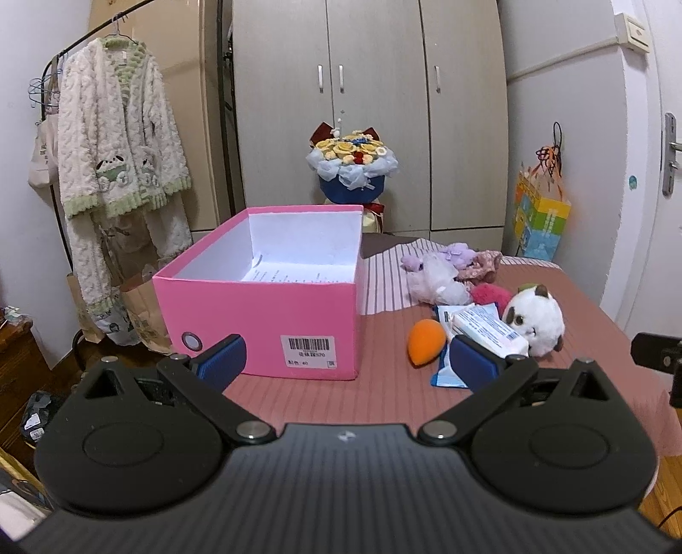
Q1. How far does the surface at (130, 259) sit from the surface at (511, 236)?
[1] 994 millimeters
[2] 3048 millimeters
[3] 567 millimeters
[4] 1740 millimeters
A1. [4]

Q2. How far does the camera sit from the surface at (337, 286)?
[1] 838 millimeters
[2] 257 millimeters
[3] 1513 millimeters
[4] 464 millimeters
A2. [2]

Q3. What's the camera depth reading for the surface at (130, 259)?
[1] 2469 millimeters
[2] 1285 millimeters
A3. [2]

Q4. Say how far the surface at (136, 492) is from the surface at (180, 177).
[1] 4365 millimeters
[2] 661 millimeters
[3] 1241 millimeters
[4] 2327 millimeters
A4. [3]

